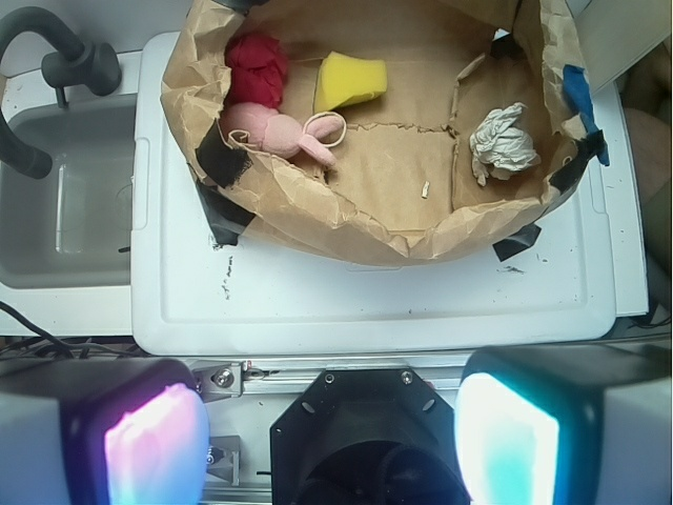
From the surface at (184, 261), how far is the white plastic lid at (368, 305) (metres)? -> 0.152
How far is the white plastic lid at (368, 305) from where the picture was taken (metres)? -> 0.273
Measure how far the surface at (260, 104) and the surface at (594, 136) are from each other. Give it in metres. -> 0.221
Of the two, the surface at (260, 104) and the surface at (95, 217), which one is farther back? -> surface at (95, 217)
Not the pixel distance, the real one: how far is the surface at (352, 75) from the surface at (158, 106) (metres)? -> 0.172
I need to know if the surface at (594, 136) is closer than 0.07 m to the camera. Return a boolean. -> False
